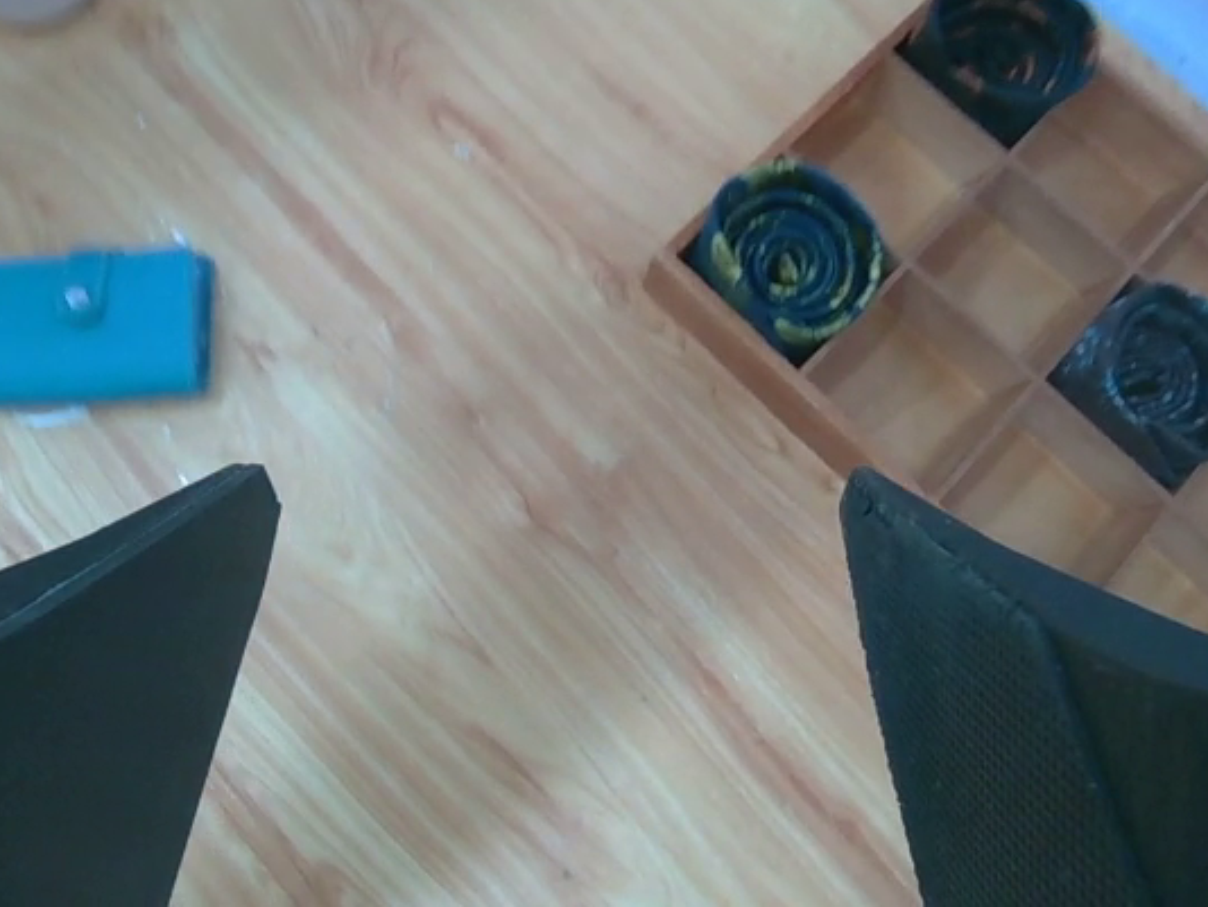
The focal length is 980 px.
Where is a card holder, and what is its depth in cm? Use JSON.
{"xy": [84, 320], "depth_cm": 44.7}
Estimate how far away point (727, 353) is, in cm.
48.7
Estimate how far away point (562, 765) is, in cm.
44.6
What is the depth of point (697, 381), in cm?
50.1
